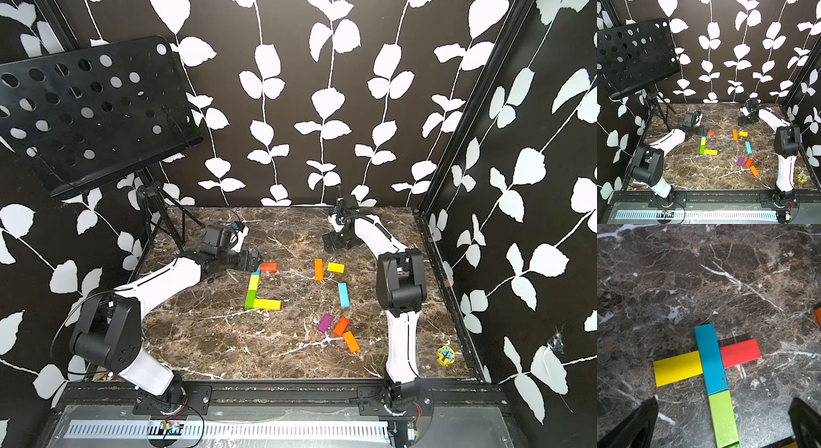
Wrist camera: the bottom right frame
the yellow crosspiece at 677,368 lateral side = left
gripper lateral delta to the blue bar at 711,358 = 1.4 centimetres to the left
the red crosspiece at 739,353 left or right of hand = right
